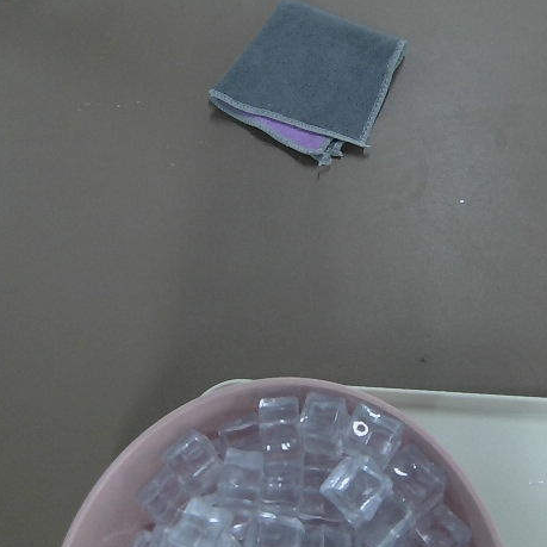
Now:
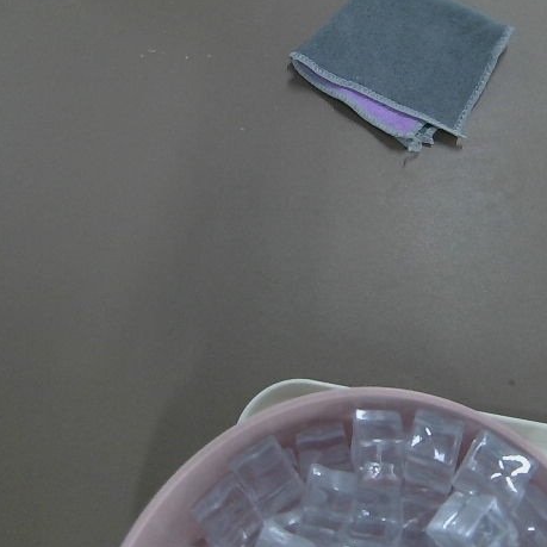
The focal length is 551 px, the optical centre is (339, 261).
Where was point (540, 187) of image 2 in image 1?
[440, 183]
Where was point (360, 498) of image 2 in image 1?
[268, 472]
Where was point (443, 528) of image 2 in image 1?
[332, 487]
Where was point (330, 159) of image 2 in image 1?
[252, 181]
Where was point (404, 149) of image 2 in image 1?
[316, 164]
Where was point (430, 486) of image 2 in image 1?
[327, 455]
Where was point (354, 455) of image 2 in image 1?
[262, 437]
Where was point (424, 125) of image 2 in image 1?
[332, 140]
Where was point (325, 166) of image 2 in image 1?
[248, 188]
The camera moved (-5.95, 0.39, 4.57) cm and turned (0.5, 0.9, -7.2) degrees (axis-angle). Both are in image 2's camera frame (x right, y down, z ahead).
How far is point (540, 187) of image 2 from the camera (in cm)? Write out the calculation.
Match in image 1: (440, 183)
Lens distortion: small
Corrected for the turn = (440, 183) rotated by (-0.5, -0.9, 7.2) degrees = (440, 201)
Parallax in x = 440 - 540 = -100 px
Pixels from centre = 440 - 339 = 101 px
Depth = (focal length * move right - pixels from centre * move ahead) / parallax = (551 * (-5.95) - 101 * 4.57) / (-100) = (-3278.45 - 461.57) / (-100) = -3740.02 / (-100) = 37.4 cm
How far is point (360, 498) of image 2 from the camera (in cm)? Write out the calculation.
Match in image 1: (268, 472)
Lens distortion: small
Corrected for the turn = (268, 472) rotated by (-0.5, -0.9, 7.2) degrees = (233, 467)
Parallax in x = 233 - 360 = -127 px
Pixels from centre = 233 - 339 = -106 px
Depth = (focal length * move right - pixels from centre * move ahead) / parallax = (551 * (-5.95) - (-106) * 4.57) / (-127) = (-3278.45 - (-484.42)) / (-127) = -2794.03 / (-127) = 22.0 cm
